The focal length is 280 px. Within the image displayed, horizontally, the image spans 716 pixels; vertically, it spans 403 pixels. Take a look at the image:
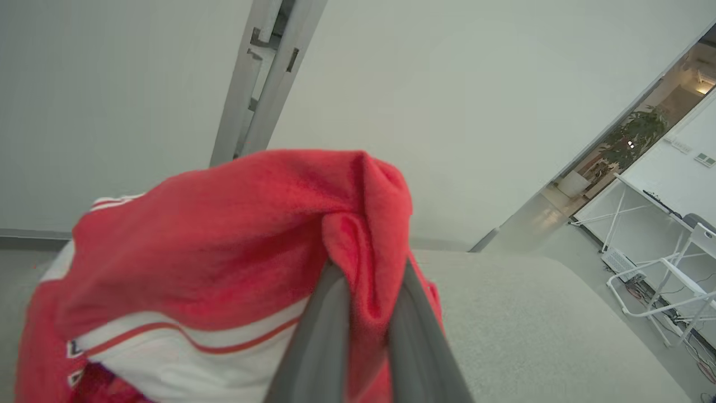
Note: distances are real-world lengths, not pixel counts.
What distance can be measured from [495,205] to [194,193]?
959 millimetres

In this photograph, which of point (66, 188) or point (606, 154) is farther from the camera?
point (606, 154)

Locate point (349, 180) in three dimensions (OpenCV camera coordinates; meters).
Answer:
(-0.002, -0.007, 0.084)

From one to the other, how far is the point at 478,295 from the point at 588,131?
752 mm

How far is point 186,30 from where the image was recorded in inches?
13.14

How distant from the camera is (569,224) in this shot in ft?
10.68

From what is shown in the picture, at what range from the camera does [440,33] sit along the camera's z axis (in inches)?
17.58

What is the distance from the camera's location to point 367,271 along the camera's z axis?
0.08m

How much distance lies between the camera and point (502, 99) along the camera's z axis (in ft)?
1.94

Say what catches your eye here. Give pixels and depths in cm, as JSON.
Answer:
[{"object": "clothing", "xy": [224, 224], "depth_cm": 8.7}, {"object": "seat", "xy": [531, 324], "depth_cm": 39.4}]

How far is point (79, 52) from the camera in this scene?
1.002 ft

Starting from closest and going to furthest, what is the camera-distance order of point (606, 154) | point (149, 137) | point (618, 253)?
point (149, 137)
point (618, 253)
point (606, 154)

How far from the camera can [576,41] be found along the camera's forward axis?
0.55m

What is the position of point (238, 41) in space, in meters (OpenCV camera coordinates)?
(-0.161, -0.219, 0.365)

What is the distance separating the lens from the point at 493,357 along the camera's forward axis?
30.3 cm

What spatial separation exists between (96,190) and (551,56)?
87.9 centimetres

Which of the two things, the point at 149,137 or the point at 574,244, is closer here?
the point at 149,137

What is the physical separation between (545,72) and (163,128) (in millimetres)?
737
